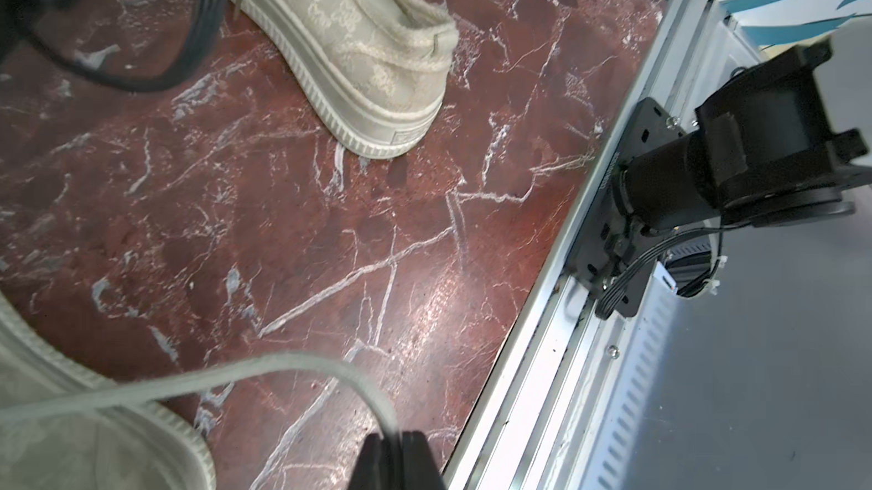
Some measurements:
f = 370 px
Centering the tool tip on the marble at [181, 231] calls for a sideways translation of 12.0 cm left.
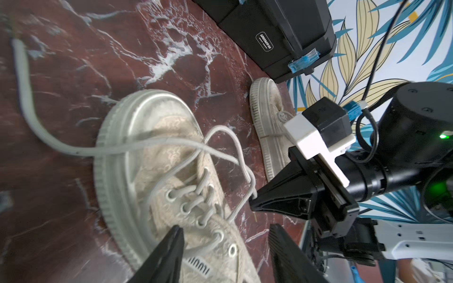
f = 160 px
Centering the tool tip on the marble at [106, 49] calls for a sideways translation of 11.9 cm left.
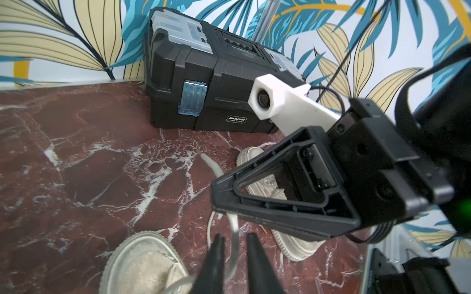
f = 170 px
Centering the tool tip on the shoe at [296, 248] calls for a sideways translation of 11.9 cm right.
